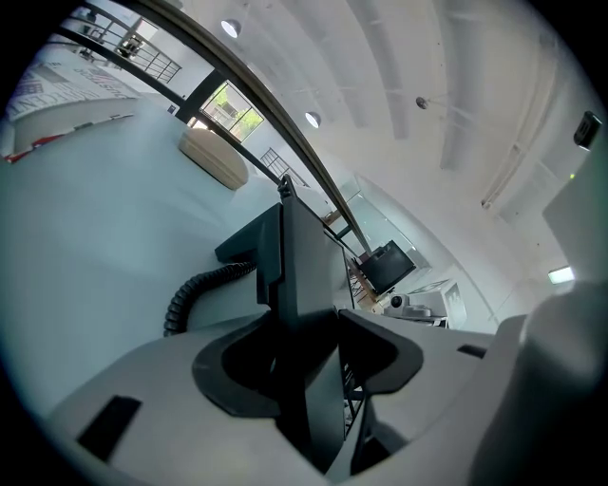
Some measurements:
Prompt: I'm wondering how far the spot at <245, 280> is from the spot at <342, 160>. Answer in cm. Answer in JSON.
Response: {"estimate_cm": 505.3}

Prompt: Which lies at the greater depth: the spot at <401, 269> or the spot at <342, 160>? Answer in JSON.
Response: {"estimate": "spot at <342, 160>"}

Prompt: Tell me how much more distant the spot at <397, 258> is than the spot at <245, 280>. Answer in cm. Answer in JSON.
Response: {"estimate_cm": 115.7}

